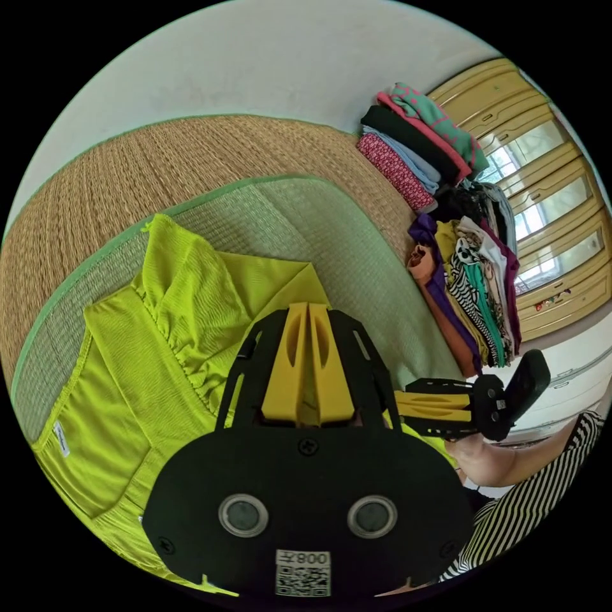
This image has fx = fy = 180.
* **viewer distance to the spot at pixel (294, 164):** 32.2 centimeters
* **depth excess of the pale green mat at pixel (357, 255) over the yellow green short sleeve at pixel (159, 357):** 19.2 centimeters
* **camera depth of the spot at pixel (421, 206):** 60.1 centimeters
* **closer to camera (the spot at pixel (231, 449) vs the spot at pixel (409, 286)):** the spot at pixel (231, 449)
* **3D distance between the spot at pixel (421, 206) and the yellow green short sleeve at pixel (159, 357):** 92.6 centimeters
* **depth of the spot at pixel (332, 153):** 44.3 centimeters
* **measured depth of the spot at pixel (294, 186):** 28.7 centimeters
